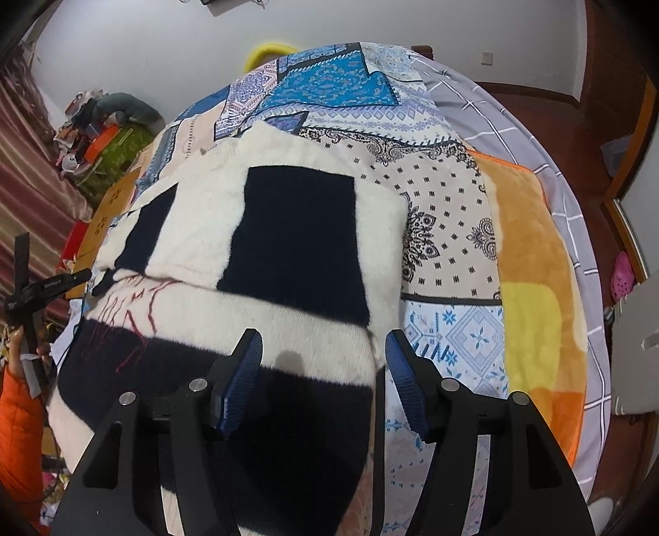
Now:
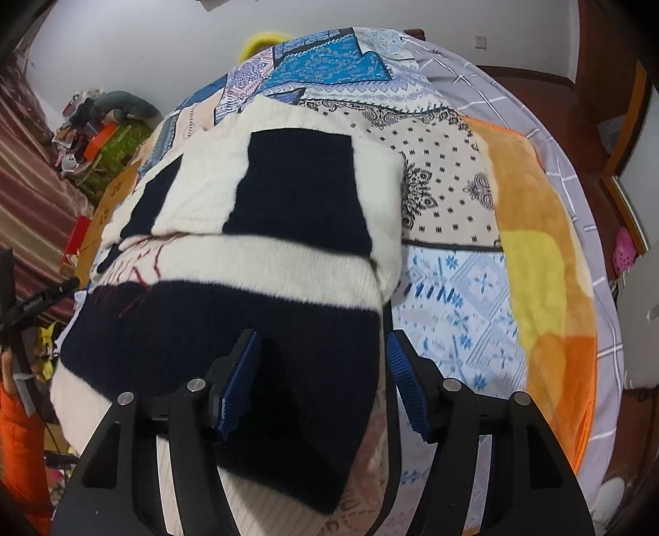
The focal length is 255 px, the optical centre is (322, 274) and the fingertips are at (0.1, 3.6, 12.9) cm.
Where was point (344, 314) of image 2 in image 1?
[339, 390]
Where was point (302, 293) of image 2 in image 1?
[298, 366]
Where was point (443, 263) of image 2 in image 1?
[440, 318]
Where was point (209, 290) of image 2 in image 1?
[205, 359]
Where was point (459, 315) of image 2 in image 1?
[452, 373]
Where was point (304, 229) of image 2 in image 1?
[300, 295]
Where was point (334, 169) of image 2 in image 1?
[334, 218]
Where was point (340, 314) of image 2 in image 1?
[334, 390]
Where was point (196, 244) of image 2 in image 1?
[191, 297]
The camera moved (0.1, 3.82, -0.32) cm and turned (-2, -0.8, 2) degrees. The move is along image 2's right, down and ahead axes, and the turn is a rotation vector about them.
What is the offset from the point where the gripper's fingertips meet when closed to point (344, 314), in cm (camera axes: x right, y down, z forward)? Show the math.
In image 1: (339, 390)
Lens distortion: too large to triangulate
Depth ~ 13.5 cm
Right of the camera = (x - centre x) * depth / focal length = (344 - 322) * 13.5 / 255 = 1.2 cm
Down from the camera = (y - centre y) * depth / focal length = (314 - 274) * 13.5 / 255 = 2.1 cm
Offset = (right, down, depth) - fingertips = (1.2, 2.1, 13.5) - (0.1, 3.6, 12.9) = (1.1, -1.5, 0.6) cm
Would closing now pinch that exact spot? maybe
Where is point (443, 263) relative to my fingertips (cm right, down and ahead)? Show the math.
In image 1: (440, 318)
Lens distortion: too large to triangulate
Depth ~ 20.9 cm
Right of the camera ~ 10.8 cm
Down from the camera ~ -1.0 cm
Offset = (right, down, depth) - fingertips = (10.8, -1.0, 20.9) - (0.1, 3.6, 12.9) = (10.7, -4.6, 8.0) cm
Would closing now pinch that exact spot? no
